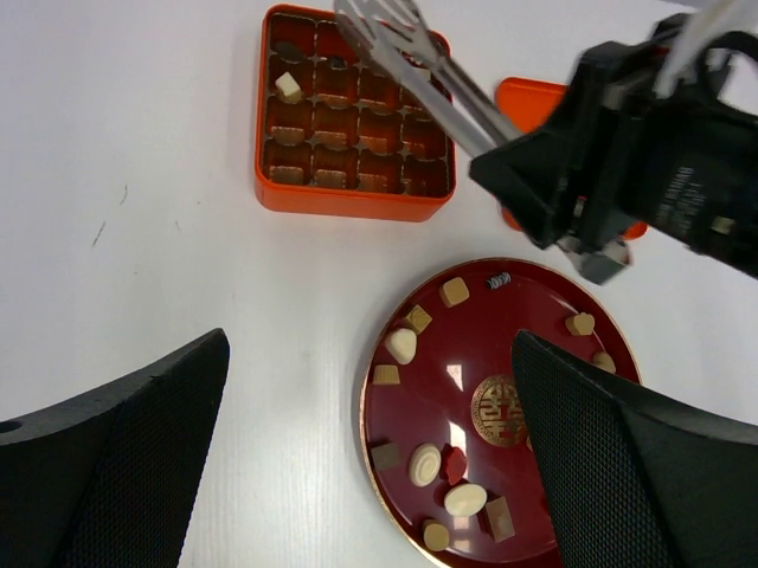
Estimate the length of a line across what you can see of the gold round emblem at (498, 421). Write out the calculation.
True size ≈ 6.9 cm
Edge pixels: (486, 378), (506, 448)
Apparent size = sqrt((506 - 486)^2 + (448 - 378)^2) = 73 px
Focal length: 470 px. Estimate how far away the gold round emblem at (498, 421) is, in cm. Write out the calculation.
Distance = focal length * true size / apparent size = 470 * 6.9 / 73 = 44.4 cm
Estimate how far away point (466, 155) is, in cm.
51.0
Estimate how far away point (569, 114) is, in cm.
21.1
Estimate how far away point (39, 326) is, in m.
0.379
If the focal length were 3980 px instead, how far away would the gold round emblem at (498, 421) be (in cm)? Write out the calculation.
Distance = focal length * true size / apparent size = 3980 * 6.9 / 73 = 376.2 cm
